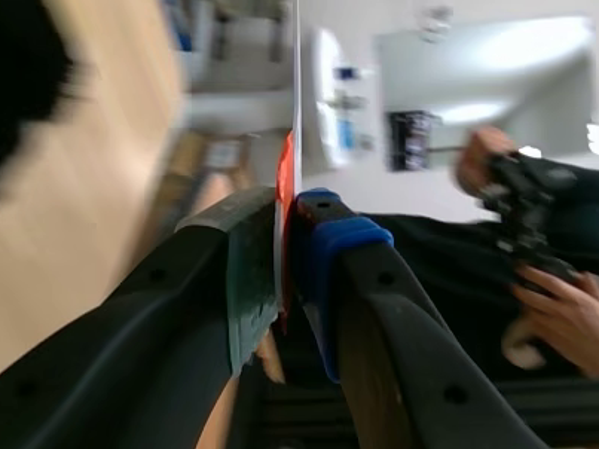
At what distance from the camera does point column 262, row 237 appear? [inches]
4.5 in
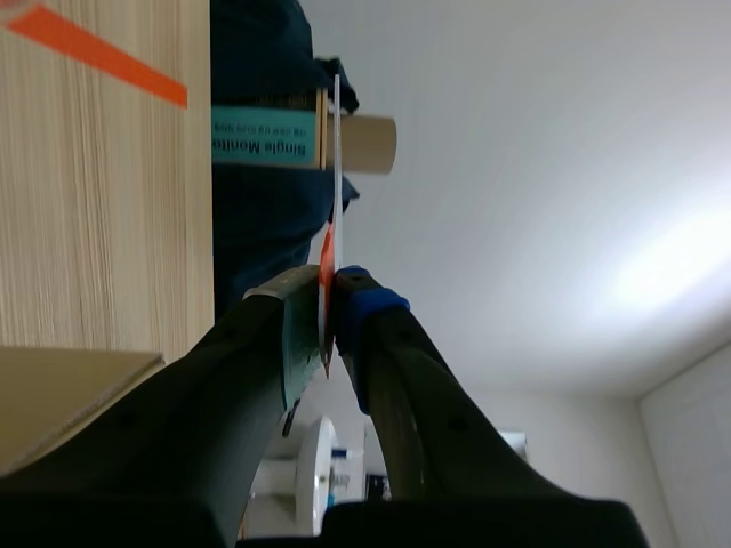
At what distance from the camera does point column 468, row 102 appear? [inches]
40.1 in
